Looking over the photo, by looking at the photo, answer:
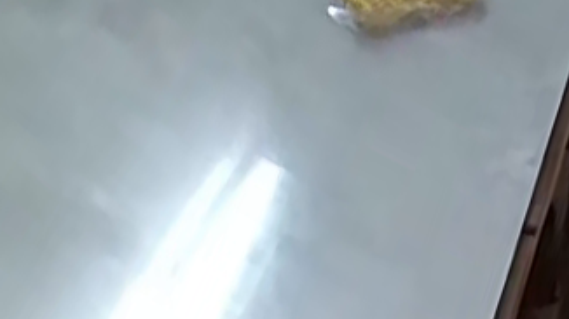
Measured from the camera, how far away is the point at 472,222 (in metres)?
0.47

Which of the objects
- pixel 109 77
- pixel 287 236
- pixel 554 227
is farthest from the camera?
pixel 109 77

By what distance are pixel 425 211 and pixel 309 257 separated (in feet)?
0.18

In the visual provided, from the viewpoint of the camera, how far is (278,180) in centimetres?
47.8

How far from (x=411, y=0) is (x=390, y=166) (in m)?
0.12

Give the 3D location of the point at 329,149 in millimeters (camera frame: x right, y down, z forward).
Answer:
(20, -5, 495)

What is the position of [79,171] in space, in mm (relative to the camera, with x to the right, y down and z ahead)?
(-94, 5, 518)

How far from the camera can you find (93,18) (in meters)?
0.60

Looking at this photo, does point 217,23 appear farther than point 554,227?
Yes

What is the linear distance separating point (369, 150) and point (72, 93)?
16.0 centimetres

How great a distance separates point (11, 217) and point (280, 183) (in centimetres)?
11.9

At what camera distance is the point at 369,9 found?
567 mm

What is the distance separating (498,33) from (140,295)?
0.23 meters

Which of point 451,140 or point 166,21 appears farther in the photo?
point 166,21

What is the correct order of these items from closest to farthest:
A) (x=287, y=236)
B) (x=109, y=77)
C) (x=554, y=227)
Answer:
(x=287, y=236) < (x=554, y=227) < (x=109, y=77)

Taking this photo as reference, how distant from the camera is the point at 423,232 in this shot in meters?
0.46

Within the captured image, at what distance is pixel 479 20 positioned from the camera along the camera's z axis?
1.870 feet

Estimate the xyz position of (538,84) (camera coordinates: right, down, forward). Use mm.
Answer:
(124, -37, 531)

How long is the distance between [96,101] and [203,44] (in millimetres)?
65

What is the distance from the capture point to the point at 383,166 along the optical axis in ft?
1.60

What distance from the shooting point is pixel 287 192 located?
0.47 meters

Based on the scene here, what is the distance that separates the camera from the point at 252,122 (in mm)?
517

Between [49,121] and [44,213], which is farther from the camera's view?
[49,121]
